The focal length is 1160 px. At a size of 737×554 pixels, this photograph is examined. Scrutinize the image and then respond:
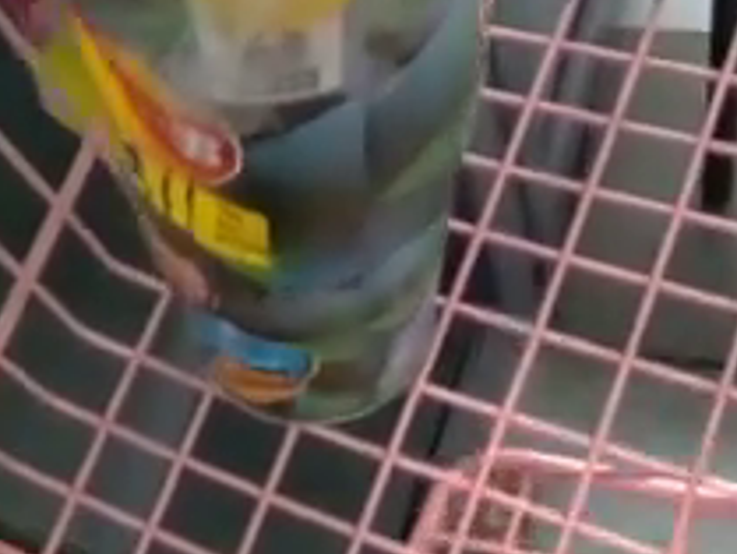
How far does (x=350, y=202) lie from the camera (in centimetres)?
17.7

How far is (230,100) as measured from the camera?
0.470ft

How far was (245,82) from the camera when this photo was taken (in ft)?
0.457

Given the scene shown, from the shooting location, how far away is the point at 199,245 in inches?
7.86

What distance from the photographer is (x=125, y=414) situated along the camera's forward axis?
44.7cm

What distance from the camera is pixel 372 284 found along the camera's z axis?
0.217 m

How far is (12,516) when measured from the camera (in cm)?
41.7

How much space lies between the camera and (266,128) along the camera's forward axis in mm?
151

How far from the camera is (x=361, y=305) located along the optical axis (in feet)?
0.740
